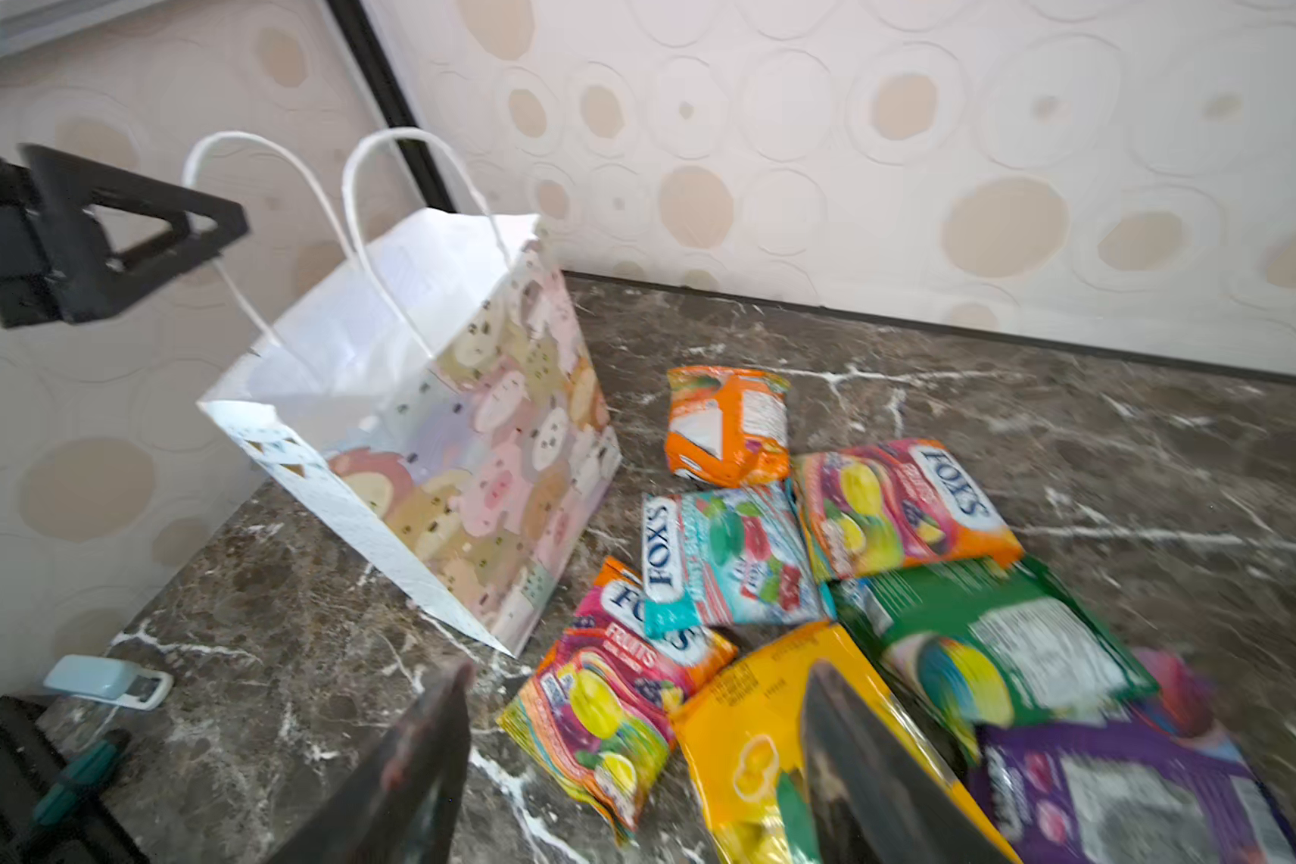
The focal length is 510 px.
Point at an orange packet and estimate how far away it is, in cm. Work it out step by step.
Location: (730, 414)
Opposite edges: (668, 426), (786, 426)
Size in the image = 786 − 668 = 118 px
Physical size ≈ 11.5 cm
Distance from the camera = focal length × physical size ÷ size in the image = 510 × 11.5 ÷ 118 = 49.7 cm
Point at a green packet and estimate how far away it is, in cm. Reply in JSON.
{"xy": [977, 631], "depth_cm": 33.9}
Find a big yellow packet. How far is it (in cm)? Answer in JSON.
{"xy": [735, 723], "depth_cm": 32.9}
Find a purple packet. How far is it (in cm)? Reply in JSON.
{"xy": [1129, 786], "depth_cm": 28.9}
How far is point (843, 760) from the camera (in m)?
0.076
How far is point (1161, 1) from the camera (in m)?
0.370
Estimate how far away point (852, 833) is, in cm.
7.7
